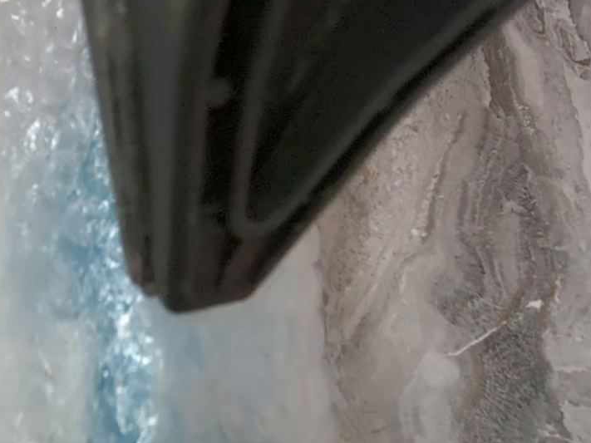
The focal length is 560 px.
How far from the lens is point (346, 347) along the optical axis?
0.607ft

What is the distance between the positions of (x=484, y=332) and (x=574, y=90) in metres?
0.124

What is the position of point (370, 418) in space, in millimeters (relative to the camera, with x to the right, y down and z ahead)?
(20, 55, 183)

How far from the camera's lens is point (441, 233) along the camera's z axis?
0.217m

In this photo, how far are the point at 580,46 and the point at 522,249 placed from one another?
11.1 cm

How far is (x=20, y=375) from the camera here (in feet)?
0.438

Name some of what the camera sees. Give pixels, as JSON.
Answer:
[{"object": "blue bottle", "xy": [122, 379]}]

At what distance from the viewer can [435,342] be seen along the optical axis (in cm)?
20.3

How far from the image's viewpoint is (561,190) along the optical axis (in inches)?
10.02

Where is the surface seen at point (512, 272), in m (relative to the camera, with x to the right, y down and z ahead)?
(0.075, 0.016, 0.229)

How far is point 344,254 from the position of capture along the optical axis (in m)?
0.193

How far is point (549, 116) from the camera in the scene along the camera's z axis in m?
0.263

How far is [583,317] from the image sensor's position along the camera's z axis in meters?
0.241

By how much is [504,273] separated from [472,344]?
0.031 m
